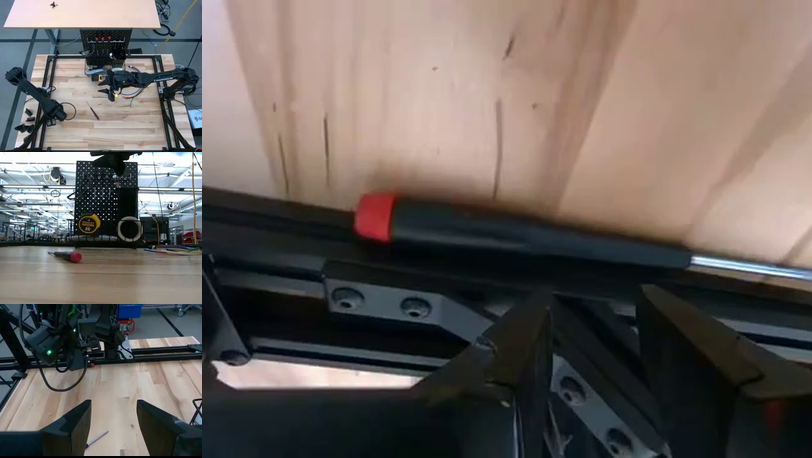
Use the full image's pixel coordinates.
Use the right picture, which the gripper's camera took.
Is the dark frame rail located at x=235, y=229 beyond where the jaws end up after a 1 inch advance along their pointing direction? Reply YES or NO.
NO
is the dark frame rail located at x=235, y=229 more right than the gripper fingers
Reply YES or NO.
NO
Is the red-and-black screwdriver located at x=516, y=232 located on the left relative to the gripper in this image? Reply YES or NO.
YES
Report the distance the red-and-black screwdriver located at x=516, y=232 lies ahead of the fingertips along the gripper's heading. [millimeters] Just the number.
24
